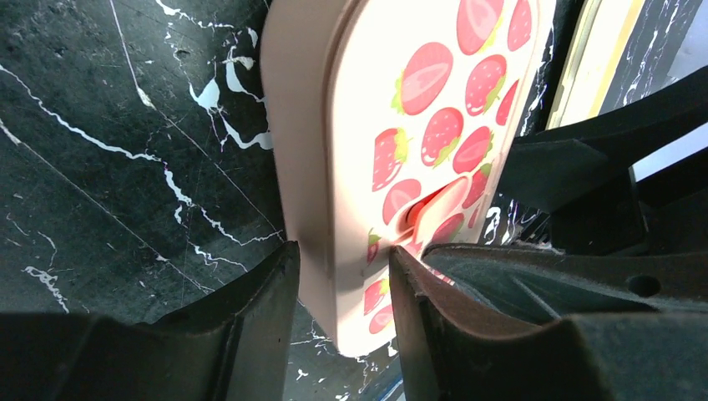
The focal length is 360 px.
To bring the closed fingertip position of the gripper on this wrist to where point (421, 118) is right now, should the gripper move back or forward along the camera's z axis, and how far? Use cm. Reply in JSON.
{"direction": "back", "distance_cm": 3.8}

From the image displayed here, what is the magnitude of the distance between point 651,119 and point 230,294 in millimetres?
186

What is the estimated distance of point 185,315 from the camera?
0.246ft

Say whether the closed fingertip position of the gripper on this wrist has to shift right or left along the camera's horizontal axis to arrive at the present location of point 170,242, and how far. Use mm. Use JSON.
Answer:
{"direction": "left", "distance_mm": 66}

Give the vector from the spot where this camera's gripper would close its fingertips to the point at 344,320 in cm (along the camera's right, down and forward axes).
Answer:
(0.1, 3.2, 0.4)

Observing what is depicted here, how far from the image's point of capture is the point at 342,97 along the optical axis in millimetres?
89

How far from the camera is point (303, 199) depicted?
0.123 metres

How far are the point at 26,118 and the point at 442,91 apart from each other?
115mm

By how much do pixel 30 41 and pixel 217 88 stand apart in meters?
0.047

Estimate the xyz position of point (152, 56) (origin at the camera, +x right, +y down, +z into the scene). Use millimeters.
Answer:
(-56, -43, 103)

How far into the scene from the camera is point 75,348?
0.105ft

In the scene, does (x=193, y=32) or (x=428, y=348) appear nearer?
(x=428, y=348)

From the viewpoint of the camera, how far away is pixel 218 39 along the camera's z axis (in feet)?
0.368

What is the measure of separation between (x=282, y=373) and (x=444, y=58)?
0.108 m

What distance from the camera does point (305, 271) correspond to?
0.149 metres

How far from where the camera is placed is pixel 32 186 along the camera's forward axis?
0.332ft

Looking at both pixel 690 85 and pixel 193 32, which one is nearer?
pixel 193 32

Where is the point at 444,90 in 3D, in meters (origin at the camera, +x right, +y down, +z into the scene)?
(0.030, -0.035, 0.111)

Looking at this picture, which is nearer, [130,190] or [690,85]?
[130,190]

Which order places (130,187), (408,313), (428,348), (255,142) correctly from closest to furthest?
1. (428,348)
2. (408,313)
3. (130,187)
4. (255,142)

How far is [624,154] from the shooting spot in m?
0.167

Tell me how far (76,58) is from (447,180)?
12.4 centimetres

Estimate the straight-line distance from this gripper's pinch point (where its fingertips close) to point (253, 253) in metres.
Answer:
0.047

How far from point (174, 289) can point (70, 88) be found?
87mm

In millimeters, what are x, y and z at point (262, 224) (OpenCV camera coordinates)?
(-38, 9, 164)

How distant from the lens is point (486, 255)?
0.509 feet

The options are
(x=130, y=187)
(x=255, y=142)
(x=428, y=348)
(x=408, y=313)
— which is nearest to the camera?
(x=428, y=348)
